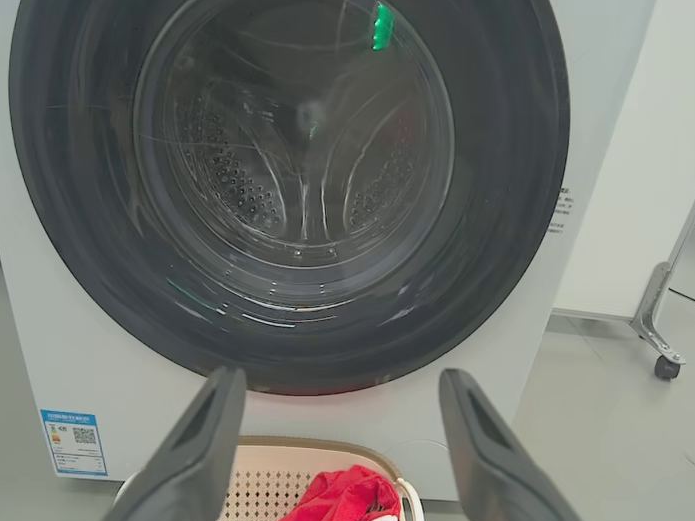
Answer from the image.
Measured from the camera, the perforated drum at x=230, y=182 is 490 mm away.
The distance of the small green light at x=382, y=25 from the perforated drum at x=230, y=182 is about 204 mm.
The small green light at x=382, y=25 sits 392 mm from the camera.
